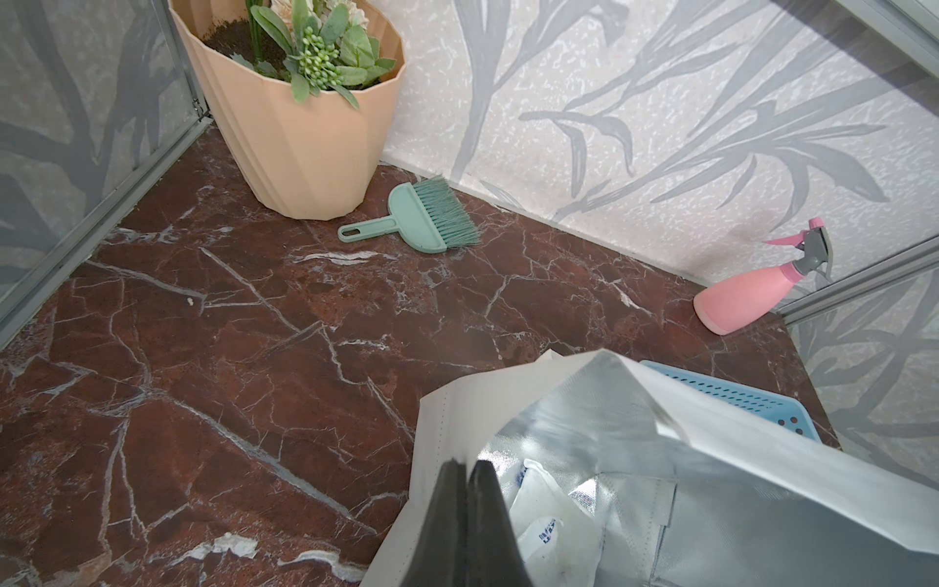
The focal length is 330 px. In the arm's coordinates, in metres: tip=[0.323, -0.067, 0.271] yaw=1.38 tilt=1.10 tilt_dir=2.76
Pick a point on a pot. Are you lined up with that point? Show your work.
Pot: at (304, 152)
Spot straight below the gripper: (365, 511)
Error right in the image ≈ -0.117 m
Error up in the image ≈ 0.272 m
Image right, in the arm's axes = (cos(yaw), sin(yaw)) = (cos(1.38), sin(1.38)) = (0.190, 0.982)
Image up, in the arm's axes = (-sin(yaw), cos(yaw)) = (-0.982, 0.190)
Move = error right × image right + error up × image up = -0.117 × (0.190, 0.982) + 0.272 × (-0.982, 0.190) = (-0.289, -0.063) m
Target = tip + move = (0.323, -0.067) + (-0.289, -0.063) = (0.034, -0.130) m
Length of the move = √((-0.289)² + (-0.063)²) = 0.296 m
Lined up (within 0.02 m)? 0.296 ≥ 0.02, so no
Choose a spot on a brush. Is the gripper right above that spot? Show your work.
Brush: at (416, 218)
Spot straight below the gripper: (365, 511)
Error right in the image ≈ 0.013 m
Error up in the image ≈ 0.339 m
Image right, in the arm's axes = (cos(yaw), sin(yaw)) = (cos(1.38), sin(1.38)) = (0.190, 0.982)
Image up, in the arm's axes = (-sin(yaw), cos(yaw)) = (-0.982, 0.190)
Move = error right × image right + error up × image up = 0.013 × (0.190, 0.982) + 0.339 × (-0.982, 0.190) = (-0.330, 0.077) m
Target = tip + move = (0.323, -0.067) + (-0.330, 0.077) = (-0.007, 0.010) m
Length of the move = √((-0.330)² + 0.077²) = 0.339 m
Lined up (within 0.02 m)? 0.339 ≥ 0.02, so no
